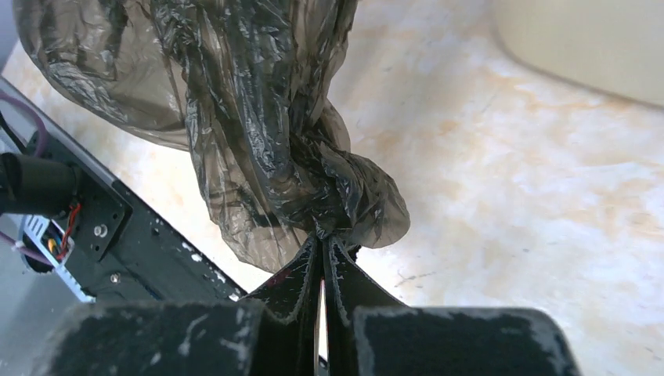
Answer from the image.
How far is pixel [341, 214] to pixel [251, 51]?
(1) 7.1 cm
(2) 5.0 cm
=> 1
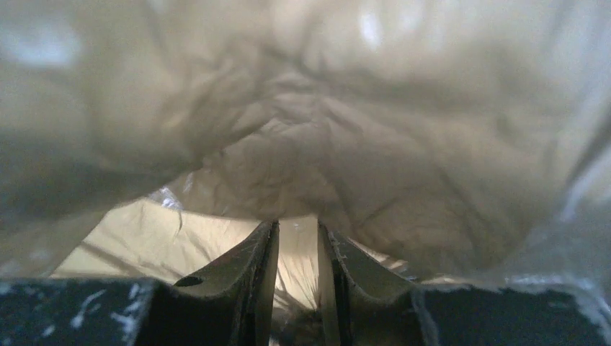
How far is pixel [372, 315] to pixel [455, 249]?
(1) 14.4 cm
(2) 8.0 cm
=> 1
